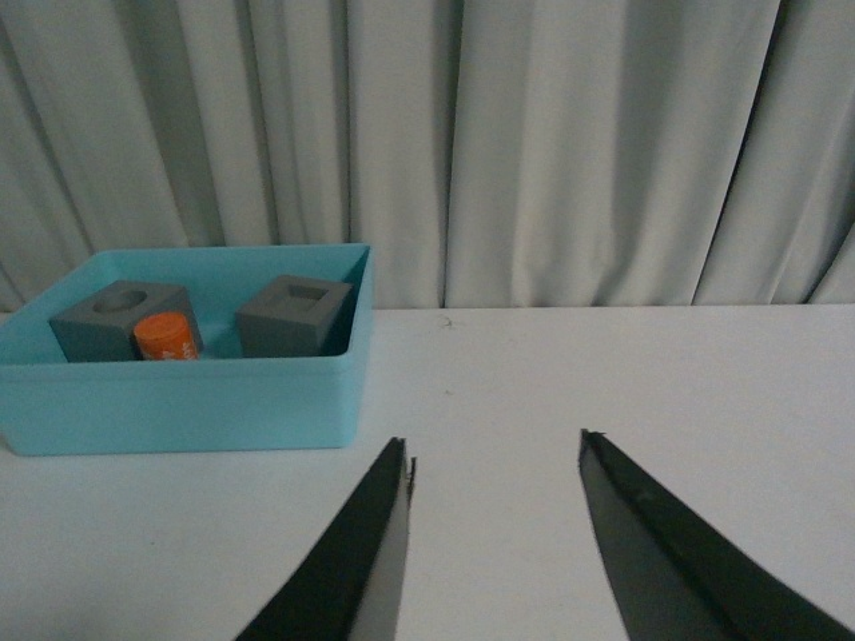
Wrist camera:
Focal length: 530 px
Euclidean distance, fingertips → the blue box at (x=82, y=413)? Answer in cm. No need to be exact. 45
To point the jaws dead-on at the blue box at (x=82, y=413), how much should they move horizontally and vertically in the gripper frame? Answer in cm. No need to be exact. 30 to the left; 21 down
